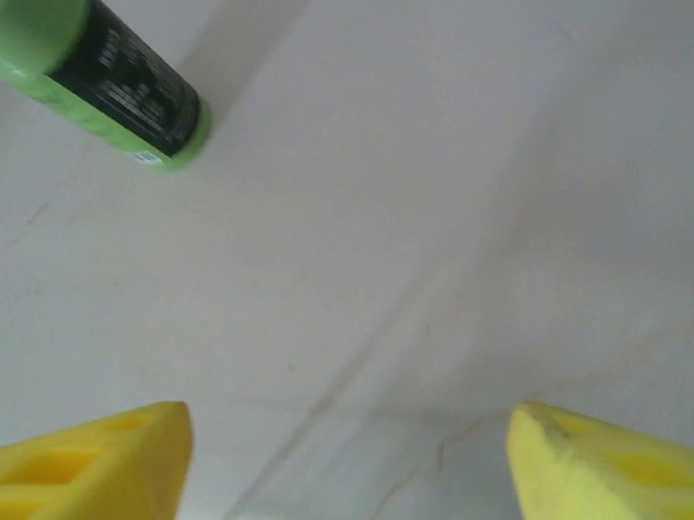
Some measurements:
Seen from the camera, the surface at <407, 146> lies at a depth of 20 centimeters.
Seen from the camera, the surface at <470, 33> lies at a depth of 21 centimeters.
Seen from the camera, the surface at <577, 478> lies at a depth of 7 centimeters.
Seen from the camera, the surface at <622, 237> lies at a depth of 17 centimeters.
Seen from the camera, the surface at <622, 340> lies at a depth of 16 centimeters.
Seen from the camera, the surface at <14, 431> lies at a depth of 23 centimeters.
